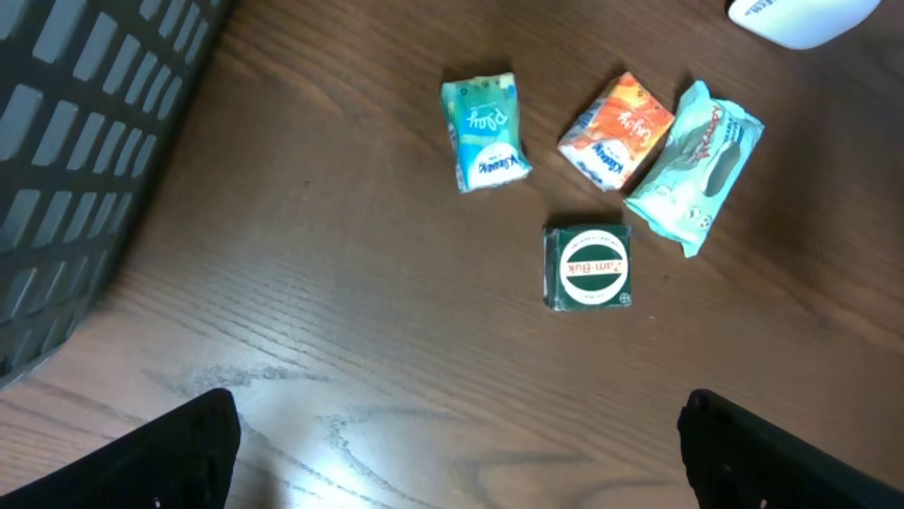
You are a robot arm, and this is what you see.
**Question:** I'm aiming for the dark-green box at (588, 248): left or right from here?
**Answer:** Right

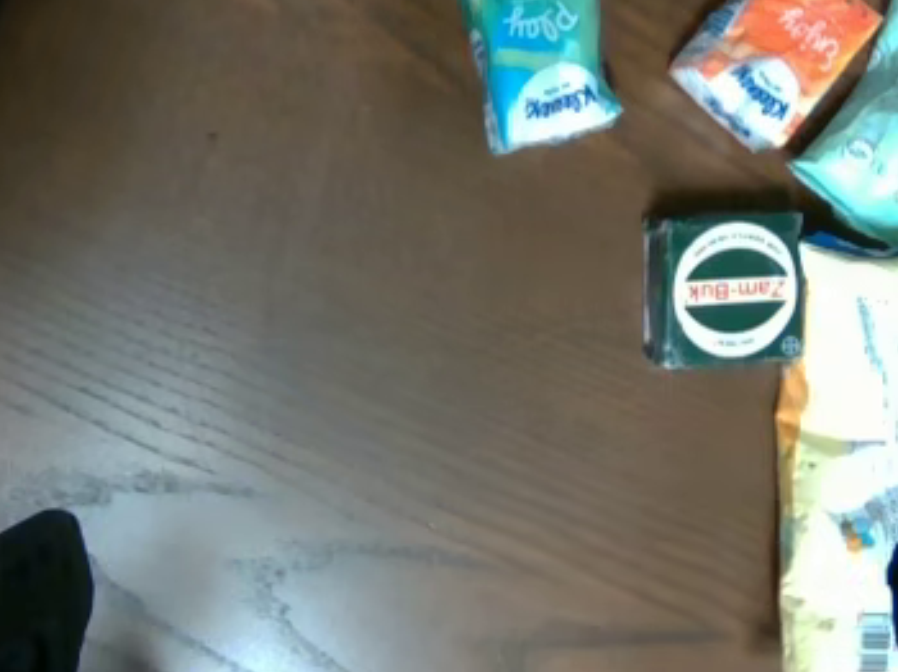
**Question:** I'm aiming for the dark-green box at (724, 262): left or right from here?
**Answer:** Right

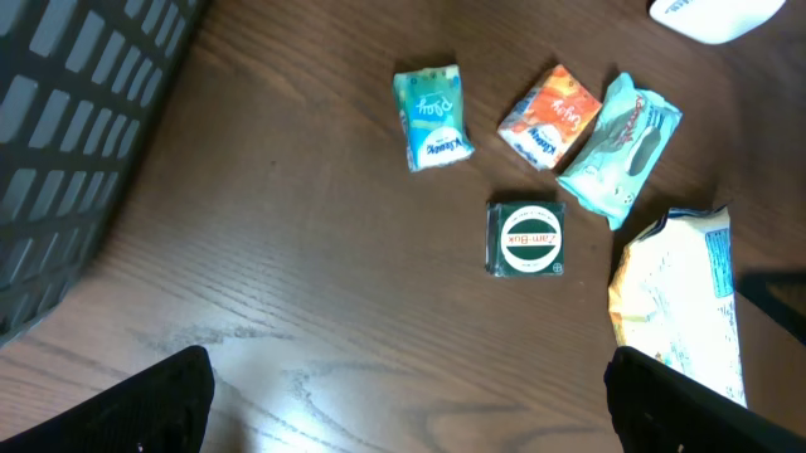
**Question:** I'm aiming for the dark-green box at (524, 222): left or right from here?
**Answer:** Right

